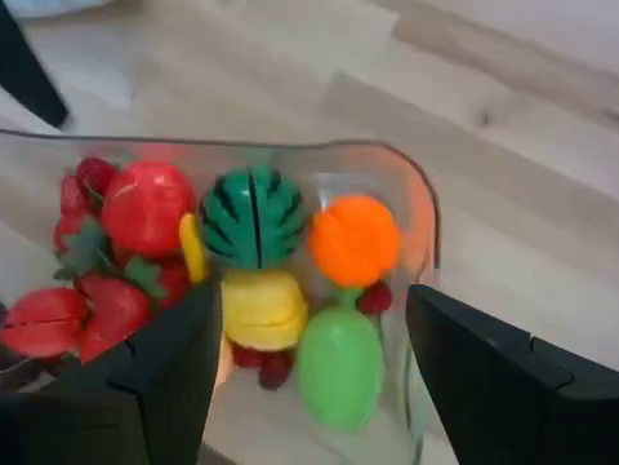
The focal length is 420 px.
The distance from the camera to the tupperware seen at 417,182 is 10.4 in.
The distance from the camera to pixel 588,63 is 9.6 in.
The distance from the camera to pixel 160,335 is 2.9 in.
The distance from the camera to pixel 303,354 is 9.3 in.
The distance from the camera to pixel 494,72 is 9.9 in.
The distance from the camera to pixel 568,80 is 9.6 in.
